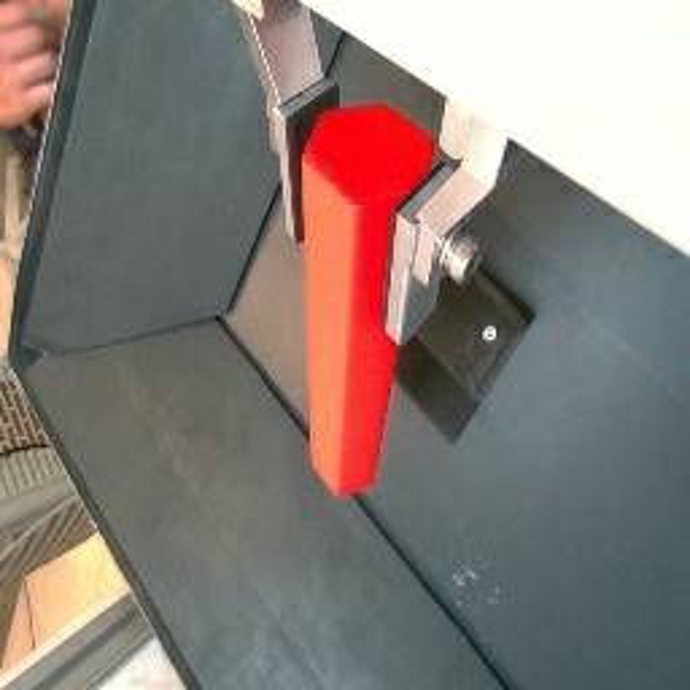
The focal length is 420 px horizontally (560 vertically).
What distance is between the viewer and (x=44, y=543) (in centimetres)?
112.5

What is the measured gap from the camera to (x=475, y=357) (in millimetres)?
380

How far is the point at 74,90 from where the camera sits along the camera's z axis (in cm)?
40.4

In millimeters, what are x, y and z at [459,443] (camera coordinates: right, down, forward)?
(117, 71, 402)

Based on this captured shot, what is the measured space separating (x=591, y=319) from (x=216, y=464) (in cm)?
37.8

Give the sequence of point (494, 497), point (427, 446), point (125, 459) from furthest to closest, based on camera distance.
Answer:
point (125, 459)
point (427, 446)
point (494, 497)

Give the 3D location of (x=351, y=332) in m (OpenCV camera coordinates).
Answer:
(0.005, -0.003, 0.154)

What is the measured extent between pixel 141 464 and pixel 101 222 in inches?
7.98

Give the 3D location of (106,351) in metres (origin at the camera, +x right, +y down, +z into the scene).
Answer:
(-0.282, 0.006, 0.510)

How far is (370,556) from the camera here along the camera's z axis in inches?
17.01

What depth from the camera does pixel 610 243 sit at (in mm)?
329

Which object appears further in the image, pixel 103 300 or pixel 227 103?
pixel 103 300

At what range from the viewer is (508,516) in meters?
0.39

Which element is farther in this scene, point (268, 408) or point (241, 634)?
point (268, 408)

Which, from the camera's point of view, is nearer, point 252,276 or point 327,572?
point 327,572

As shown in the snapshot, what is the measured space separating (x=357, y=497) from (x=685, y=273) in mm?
326

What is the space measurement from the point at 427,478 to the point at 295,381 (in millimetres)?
168

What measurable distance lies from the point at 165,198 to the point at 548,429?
1.366 feet

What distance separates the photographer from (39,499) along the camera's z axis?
974 millimetres

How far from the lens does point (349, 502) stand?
45.0 cm

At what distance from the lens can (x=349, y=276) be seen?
136 mm

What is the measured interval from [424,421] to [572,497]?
5.36 inches

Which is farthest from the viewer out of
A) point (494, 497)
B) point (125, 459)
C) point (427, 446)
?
point (125, 459)
